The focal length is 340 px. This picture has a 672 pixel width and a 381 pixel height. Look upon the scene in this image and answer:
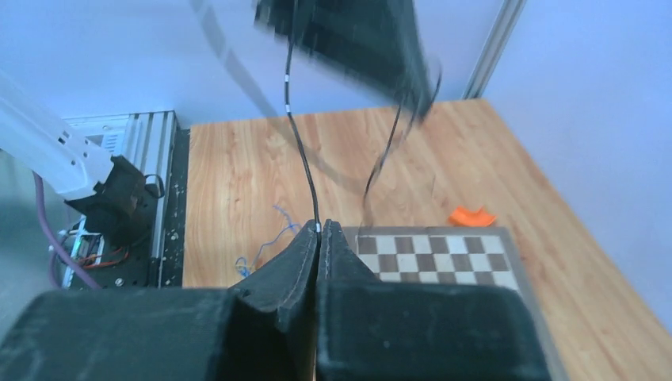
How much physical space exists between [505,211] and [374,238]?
27.0 cm

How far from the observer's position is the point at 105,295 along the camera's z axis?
3.4cm

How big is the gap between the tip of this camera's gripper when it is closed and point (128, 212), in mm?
416

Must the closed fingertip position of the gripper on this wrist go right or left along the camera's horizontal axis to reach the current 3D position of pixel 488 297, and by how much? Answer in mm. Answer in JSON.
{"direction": "right", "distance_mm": 21}

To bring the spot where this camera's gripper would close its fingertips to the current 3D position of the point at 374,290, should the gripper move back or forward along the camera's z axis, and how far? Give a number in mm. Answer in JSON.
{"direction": "back", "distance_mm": 115}

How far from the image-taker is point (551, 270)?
0.560 meters

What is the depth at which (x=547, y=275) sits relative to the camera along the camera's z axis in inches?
21.82

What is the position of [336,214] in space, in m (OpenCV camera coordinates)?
(0.007, 0.046, 0.604)

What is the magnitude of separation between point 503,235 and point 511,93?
0.371 meters

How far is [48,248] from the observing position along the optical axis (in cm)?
52.5

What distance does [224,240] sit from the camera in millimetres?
559

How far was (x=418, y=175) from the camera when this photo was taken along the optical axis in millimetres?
674

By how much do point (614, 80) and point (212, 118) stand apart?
0.761m

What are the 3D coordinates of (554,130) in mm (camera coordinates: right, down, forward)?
(437, -114, 665)

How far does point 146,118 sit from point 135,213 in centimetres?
30.1

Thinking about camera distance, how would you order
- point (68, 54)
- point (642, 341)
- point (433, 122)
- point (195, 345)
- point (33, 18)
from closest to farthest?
1. point (195, 345)
2. point (642, 341)
3. point (33, 18)
4. point (68, 54)
5. point (433, 122)

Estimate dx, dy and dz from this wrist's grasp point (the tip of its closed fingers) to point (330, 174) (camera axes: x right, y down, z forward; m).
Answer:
(0.003, -0.046, 0.513)

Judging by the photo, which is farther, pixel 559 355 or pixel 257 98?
pixel 257 98

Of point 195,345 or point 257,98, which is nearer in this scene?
point 195,345

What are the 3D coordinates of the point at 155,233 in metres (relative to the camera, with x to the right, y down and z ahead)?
(-0.290, 0.074, 0.556)

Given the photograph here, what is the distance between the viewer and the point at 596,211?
1.964 feet

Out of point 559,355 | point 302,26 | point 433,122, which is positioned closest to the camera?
point 302,26

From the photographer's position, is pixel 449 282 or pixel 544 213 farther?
pixel 544 213

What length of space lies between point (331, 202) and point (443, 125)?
34.1 centimetres

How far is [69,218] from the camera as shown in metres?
0.561

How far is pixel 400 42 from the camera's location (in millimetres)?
179

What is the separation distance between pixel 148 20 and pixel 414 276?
62.2 centimetres
